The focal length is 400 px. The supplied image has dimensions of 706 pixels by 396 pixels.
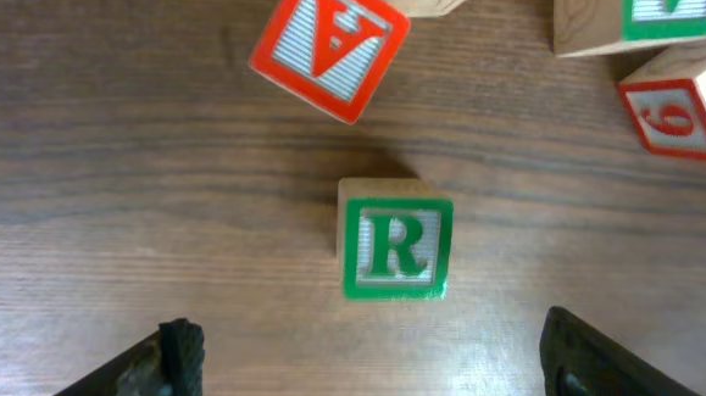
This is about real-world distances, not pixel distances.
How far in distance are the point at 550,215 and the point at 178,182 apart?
0.135 metres

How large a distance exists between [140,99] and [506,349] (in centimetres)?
16.3

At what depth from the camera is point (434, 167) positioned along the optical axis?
0.141 meters

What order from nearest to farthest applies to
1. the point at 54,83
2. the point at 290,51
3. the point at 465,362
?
the point at 290,51 < the point at 54,83 < the point at 465,362

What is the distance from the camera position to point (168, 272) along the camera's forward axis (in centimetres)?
13.9

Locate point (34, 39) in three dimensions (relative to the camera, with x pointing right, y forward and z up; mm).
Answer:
(-98, 122, 49)

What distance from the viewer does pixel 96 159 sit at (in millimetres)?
130

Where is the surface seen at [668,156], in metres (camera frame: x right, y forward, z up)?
(0.112, 0.138, 0.015)

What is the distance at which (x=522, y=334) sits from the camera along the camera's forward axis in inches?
6.19

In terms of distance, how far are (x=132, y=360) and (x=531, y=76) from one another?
0.143 m

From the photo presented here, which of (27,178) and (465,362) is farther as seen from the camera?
(465,362)

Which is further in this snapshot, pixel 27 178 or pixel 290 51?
pixel 27 178

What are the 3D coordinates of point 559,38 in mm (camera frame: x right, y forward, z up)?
(70, 133, 54)

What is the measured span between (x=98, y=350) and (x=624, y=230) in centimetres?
20.4

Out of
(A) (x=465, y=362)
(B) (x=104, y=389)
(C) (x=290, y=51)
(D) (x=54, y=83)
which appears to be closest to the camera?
(B) (x=104, y=389)

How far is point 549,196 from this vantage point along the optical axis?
0.148 meters

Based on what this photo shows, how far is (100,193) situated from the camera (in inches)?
5.22

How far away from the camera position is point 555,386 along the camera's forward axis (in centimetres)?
8.7

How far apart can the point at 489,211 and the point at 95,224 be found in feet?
0.454

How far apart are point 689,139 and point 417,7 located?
0.318ft

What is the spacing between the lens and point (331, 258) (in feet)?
0.471

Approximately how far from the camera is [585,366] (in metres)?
0.074
